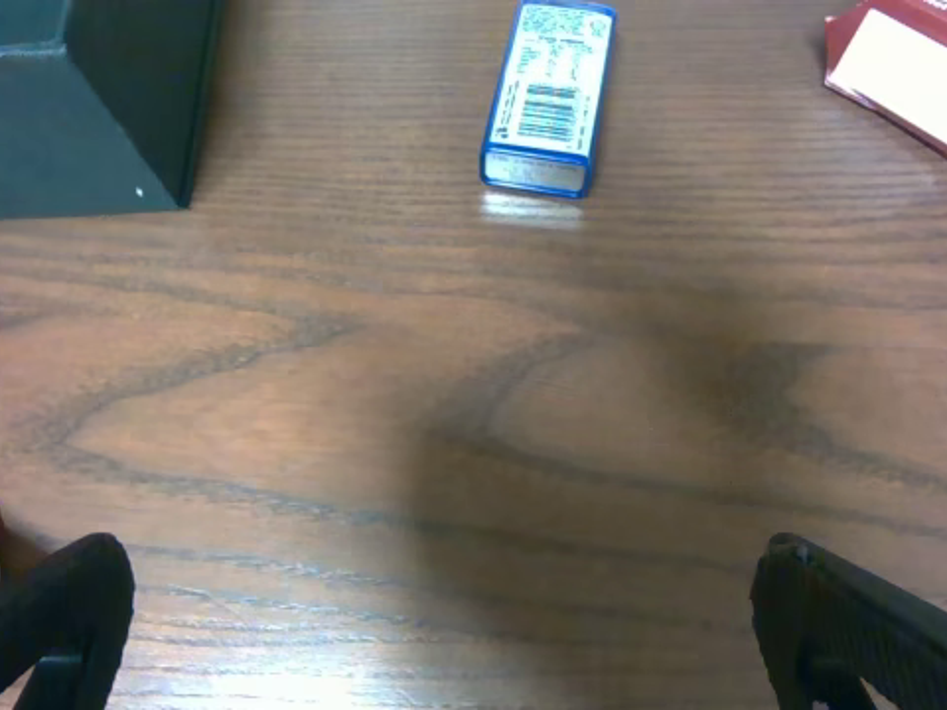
(1) Along the tool's pointing axis, how far past the tip is the blue box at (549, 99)?
A. 1.039 metres
B. 0.174 metres
C. 0.315 metres
D. 0.572 metres
Solution: B
(2) Operator question: how far should I jog the arm left/right and up/down to center on the blue box?
A. left: 0.038 metres, down: 0.058 metres
B. left: 0.038 metres, up: 0.058 metres
C. right: 0.038 metres, down: 0.058 metres
D. right: 0.038 metres, up: 0.058 metres
Solution: D
